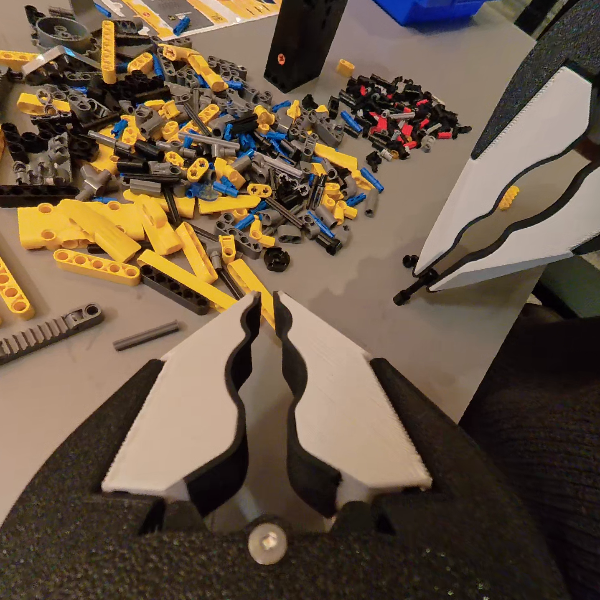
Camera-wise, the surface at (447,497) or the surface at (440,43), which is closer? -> the surface at (447,497)
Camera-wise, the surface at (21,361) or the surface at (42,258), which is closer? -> the surface at (21,361)
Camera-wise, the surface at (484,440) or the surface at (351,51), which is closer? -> the surface at (484,440)
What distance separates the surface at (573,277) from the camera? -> 16 inches
